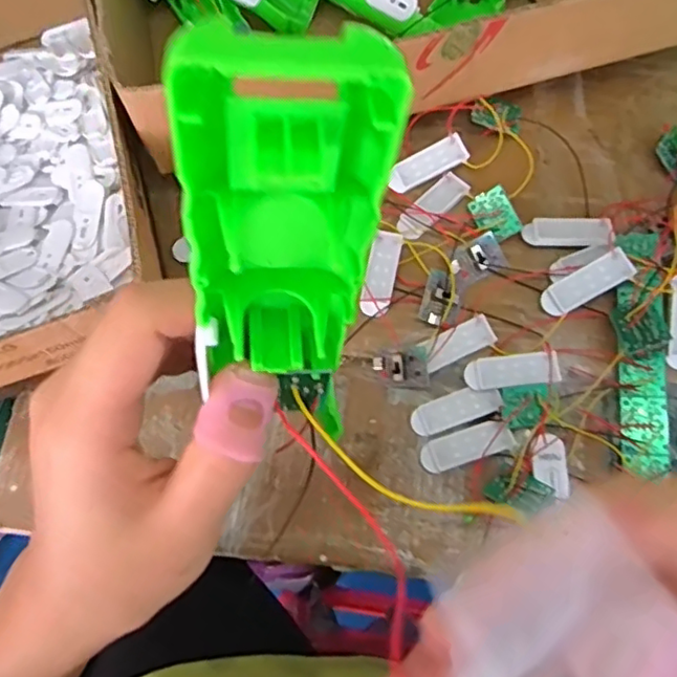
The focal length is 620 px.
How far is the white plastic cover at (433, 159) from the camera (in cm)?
43.8
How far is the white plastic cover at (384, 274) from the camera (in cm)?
41.4
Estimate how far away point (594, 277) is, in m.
0.40
